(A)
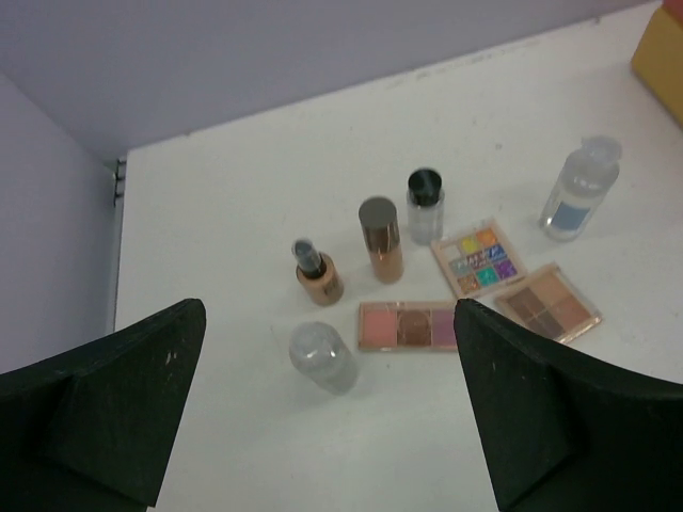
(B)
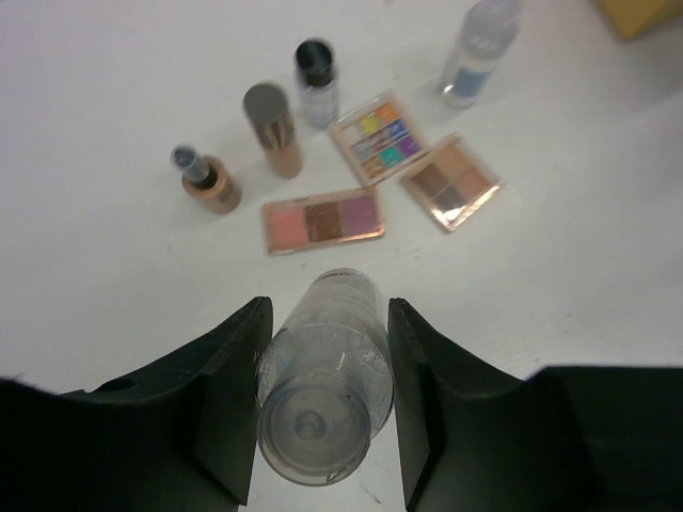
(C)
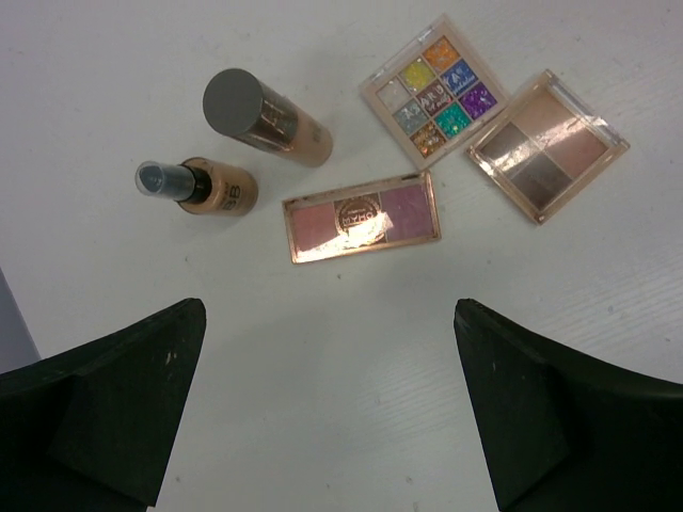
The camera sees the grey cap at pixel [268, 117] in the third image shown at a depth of 192 millimetres.
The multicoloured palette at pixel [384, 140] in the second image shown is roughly 72 millimetres across.
